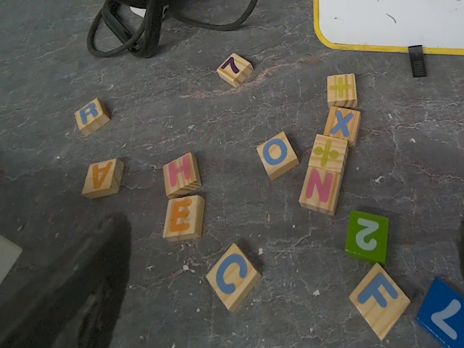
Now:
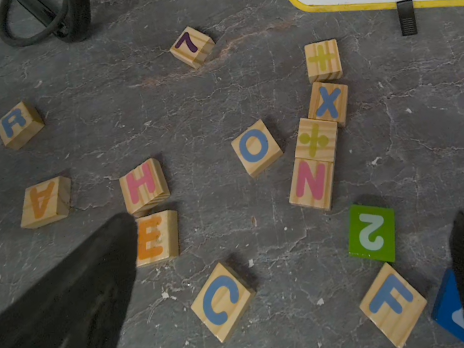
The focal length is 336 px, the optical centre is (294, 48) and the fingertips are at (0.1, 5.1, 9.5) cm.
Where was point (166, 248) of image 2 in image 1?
[193, 225]
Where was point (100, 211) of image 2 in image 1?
[143, 192]
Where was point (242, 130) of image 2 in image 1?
[266, 139]
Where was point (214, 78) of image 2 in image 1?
[249, 96]
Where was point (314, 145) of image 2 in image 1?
[325, 157]
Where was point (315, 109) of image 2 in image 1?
[330, 128]
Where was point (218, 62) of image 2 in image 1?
[254, 84]
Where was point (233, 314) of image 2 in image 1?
[240, 287]
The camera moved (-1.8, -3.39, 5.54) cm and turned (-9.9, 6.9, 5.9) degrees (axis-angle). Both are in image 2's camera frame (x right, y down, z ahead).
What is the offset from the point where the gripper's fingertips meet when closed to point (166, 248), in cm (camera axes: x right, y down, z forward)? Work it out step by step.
Same point in image 1: (193, 225)
Lens distortion: small
With the camera's turn undone = (193, 225) rotated by (9.9, -6.9, -5.9) degrees = (172, 173)
Shift in y = 173 − 248 = -75 px
Pixels from centre = 173 − 48 = 125 px
Depth = (focal length × move down − pixels from centre × move ahead) / shift = (336 × (-3.39) − 125 × 5.54) / (-75) = (-1139.04 − 692.5) / (-75) = -1831.54 / (-75) = 24.4 cm
Right of the camera ≈ -9.3 cm
Down from the camera ≈ 13.6 cm
From the fingertips = (right, down, depth) − fingertips = (-9.3, 13.6, 24.4) − (0.1, 5.1, 9.5) = (-9.4, 8.5, 14.9) cm
Would the fingertips close on that exact spot? no
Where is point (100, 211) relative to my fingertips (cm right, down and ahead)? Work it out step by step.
Same point in image 1: (143, 192)
Lens distortion: small
With the camera's turn undone = (143, 192) rotated by (9.9, -6.9, -5.9) degrees = (116, 150)
Shift in y = 150 − 211 = -61 px
Pixels from centre = 150 − 48 = 102 px
Depth = (focal length × move down − pixels from centre × move ahead) / shift = (336 × (-3.39) − 102 × 5.54) / (-61) = (-1139.04 − 565.08) / (-61) = -1704.12 / (-61) = 27.9 cm
Right of the camera ≈ -16.1 cm
Down from the camera ≈ 12.6 cm
From the fingertips = (right, down, depth) − fingertips = (-16.1, 12.6, 27.9) − (0.1, 5.1, 9.5) = (-16.2, 7.5, 18.4) cm
Would the fingertips close on that exact spot? no
